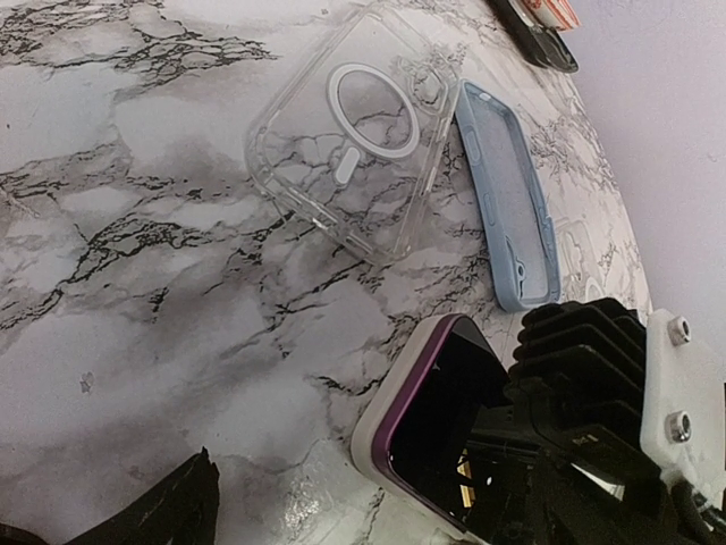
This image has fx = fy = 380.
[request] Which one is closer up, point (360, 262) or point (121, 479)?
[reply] Point (121, 479).
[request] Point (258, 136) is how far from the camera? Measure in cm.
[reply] 13 cm.
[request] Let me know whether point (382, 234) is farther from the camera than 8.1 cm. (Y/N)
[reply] Y.
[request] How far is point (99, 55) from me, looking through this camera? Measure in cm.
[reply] 10 cm.
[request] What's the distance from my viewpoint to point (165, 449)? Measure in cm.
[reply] 9 cm.
